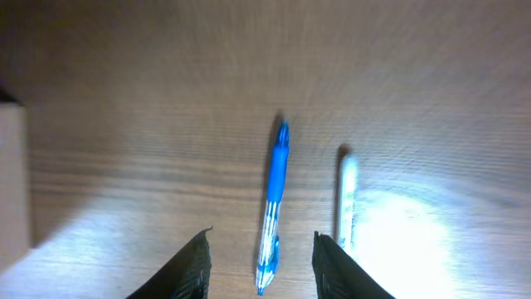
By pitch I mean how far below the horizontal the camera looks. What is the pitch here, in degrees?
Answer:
73
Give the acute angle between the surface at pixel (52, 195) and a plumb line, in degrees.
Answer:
90
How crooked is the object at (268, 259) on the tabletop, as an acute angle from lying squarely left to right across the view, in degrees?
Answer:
84
